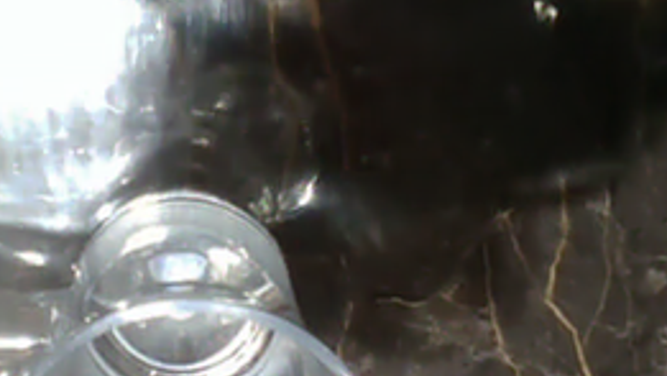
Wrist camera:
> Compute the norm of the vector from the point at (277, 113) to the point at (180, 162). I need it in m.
0.035 m
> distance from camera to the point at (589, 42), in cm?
38.3 cm
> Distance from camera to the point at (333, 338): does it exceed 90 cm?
No
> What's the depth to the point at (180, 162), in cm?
37.3 cm
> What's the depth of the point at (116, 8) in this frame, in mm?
358 mm
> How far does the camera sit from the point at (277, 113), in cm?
37.4 cm
